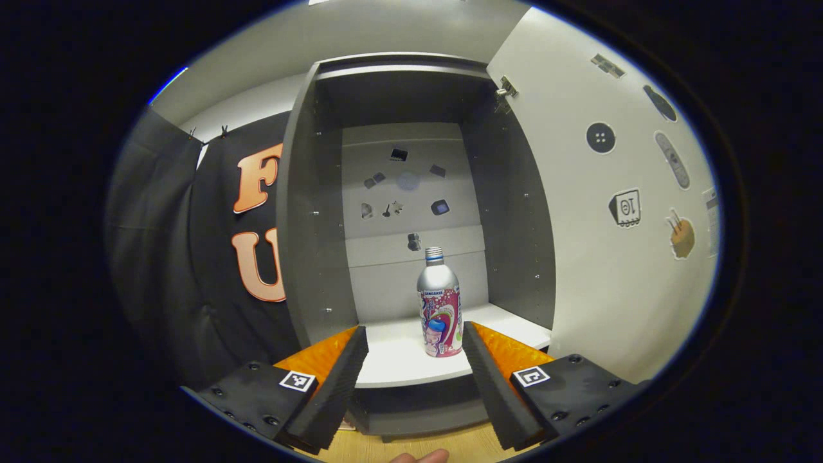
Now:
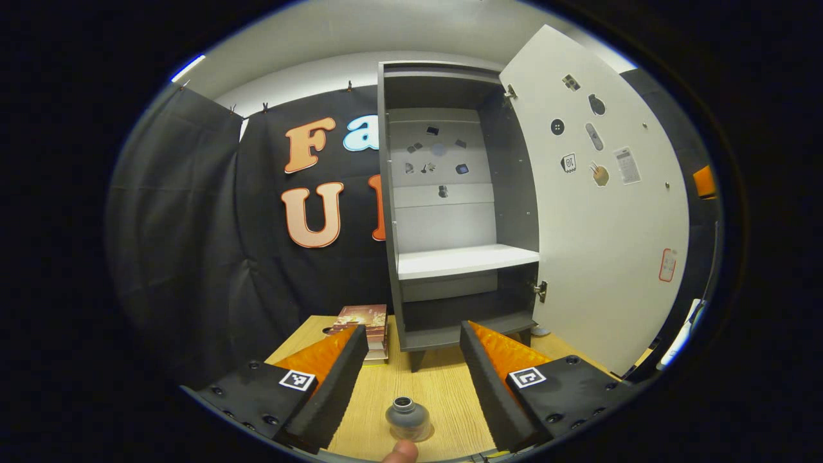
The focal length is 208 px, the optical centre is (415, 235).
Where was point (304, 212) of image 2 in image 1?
[255, 260]
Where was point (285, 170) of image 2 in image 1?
[234, 209]
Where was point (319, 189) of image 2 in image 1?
[268, 234]
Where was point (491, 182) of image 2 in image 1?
[480, 223]
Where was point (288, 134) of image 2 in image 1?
[240, 164]
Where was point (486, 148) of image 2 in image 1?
[472, 175]
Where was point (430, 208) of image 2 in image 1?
[396, 265]
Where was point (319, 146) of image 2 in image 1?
[269, 180]
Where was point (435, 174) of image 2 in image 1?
[403, 217]
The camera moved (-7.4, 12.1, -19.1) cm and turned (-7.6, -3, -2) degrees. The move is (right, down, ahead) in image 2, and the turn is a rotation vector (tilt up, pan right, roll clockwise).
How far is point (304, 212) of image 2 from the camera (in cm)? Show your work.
Same point in image 1: (255, 260)
Lens distortion: too large to triangulate
Estimated depth ~ 84.3 cm
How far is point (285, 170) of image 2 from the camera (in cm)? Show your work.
Same point in image 1: (234, 209)
Lens distortion: too large to triangulate
Estimated depth ~ 81.5 cm
